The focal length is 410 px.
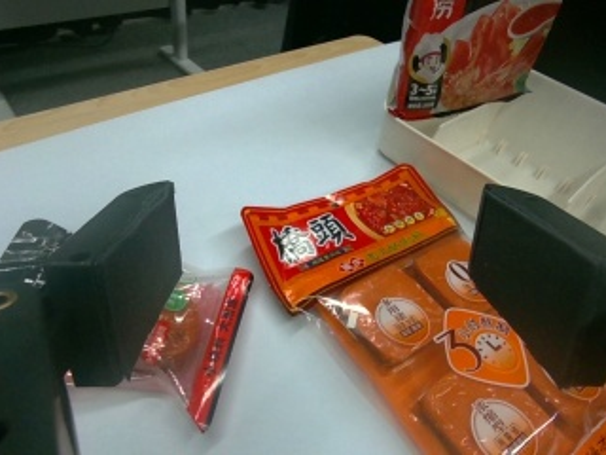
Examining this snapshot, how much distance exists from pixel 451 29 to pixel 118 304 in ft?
1.181

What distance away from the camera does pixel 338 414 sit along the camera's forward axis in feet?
0.761

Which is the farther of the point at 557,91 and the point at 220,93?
the point at 220,93

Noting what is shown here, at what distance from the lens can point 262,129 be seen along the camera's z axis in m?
0.425

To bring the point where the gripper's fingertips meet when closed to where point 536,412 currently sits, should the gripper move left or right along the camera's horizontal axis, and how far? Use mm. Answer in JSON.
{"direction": "right", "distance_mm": 127}

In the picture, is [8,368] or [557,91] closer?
[8,368]

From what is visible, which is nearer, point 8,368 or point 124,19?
point 8,368

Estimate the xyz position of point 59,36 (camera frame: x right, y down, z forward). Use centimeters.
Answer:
(-112.9, -88.4, 188.8)

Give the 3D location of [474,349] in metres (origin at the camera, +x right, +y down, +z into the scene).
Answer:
(0.105, 0.075, 0.252)

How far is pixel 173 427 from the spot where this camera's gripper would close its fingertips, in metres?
0.168

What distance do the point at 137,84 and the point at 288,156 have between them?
156.5cm

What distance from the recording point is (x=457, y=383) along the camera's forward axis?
235 mm

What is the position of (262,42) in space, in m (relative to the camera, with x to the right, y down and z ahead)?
(-0.214, -0.975, 2.164)

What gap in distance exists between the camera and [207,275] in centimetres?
27.8

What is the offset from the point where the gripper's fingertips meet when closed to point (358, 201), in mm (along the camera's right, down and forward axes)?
(44, -17, 246)

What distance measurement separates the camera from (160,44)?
1.978m

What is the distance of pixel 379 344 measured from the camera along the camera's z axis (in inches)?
9.83

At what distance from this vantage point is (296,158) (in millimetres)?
398

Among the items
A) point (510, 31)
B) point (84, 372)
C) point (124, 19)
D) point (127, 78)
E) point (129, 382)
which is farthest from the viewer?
point (124, 19)

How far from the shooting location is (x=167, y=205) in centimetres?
9.5

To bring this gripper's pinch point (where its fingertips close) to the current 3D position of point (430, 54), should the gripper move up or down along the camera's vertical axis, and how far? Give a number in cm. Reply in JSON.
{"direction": "up", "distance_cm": 14.3}

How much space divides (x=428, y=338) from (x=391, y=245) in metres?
0.083

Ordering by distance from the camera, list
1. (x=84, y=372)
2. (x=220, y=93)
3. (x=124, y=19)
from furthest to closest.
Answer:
1. (x=124, y=19)
2. (x=220, y=93)
3. (x=84, y=372)

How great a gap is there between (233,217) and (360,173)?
0.136 m

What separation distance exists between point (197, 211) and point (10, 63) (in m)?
1.869

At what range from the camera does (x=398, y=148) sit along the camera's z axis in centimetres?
39.6

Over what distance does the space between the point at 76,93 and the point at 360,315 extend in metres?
1.714
